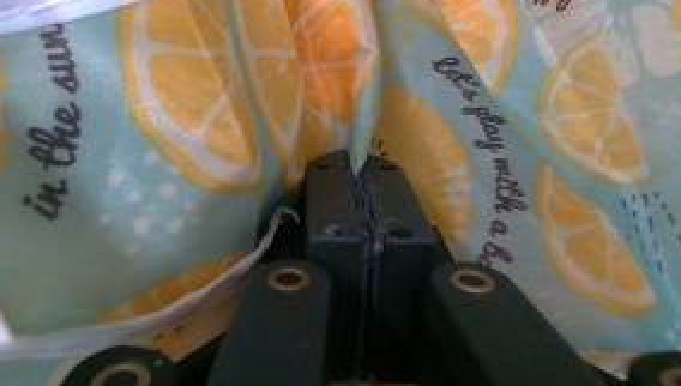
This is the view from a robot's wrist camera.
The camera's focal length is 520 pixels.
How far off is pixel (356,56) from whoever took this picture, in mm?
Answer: 107
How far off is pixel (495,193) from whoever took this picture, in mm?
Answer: 104
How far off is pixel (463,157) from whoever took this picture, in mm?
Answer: 106
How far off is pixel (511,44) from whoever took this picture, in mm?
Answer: 129
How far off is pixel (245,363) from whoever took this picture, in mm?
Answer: 56
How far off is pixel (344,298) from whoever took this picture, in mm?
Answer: 79
